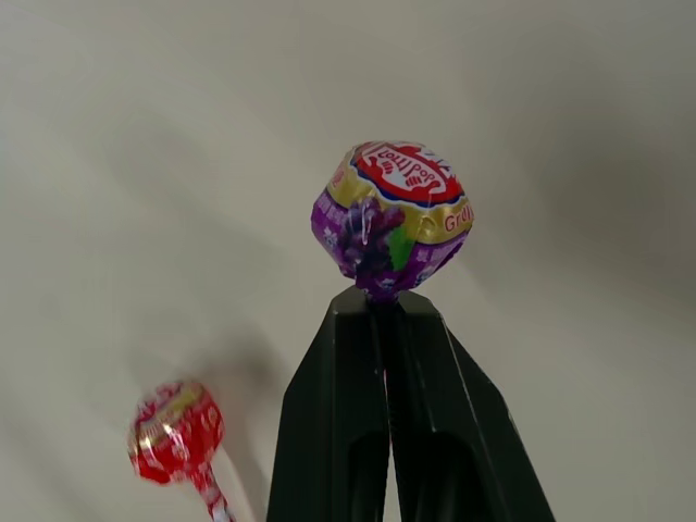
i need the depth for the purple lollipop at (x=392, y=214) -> Somewhere near 7.4 cm.
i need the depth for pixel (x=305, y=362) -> Somewhere near 7.3 cm.
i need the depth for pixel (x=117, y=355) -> Somewhere near 16.0 cm.
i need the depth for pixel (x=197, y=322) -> Somewhere near 15.5 cm.
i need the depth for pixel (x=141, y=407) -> Somewhere near 14.1 cm.
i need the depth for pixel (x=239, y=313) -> Somewhere near 15.3 cm.
